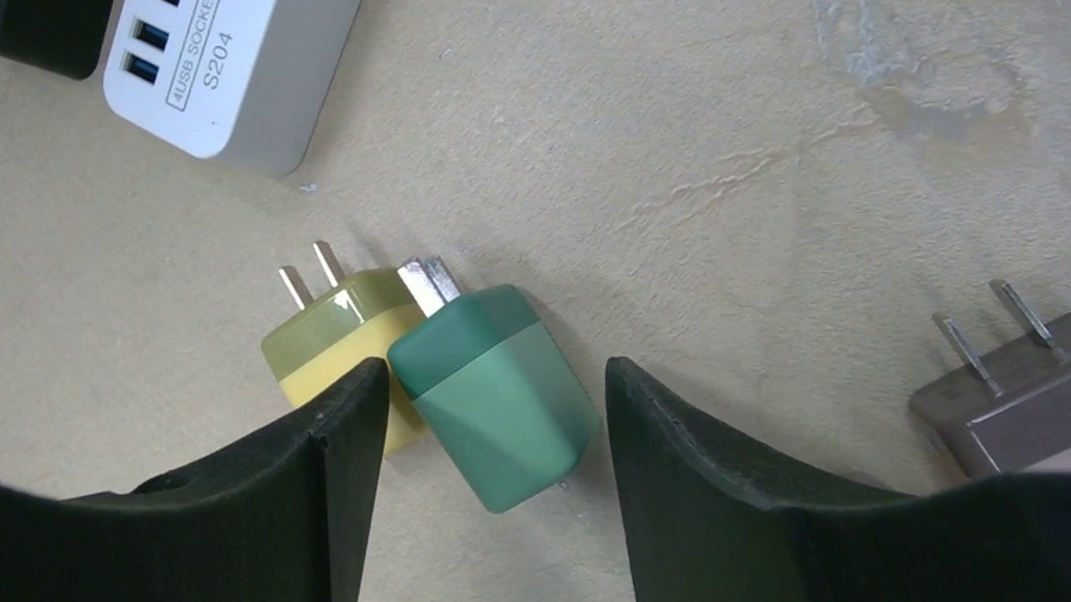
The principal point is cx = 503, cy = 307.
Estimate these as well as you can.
Q: how far is the green adapter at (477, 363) from the camera along each axis (x right, y up, z backward)? give three numbers in centimeters.
A: (-0.6, -1.2, -13.4)
Q: in camera coordinates (x right, y up, z backward), what is the position of the yellow plug? use centimeters.
A: (-4.1, -0.5, -15.7)
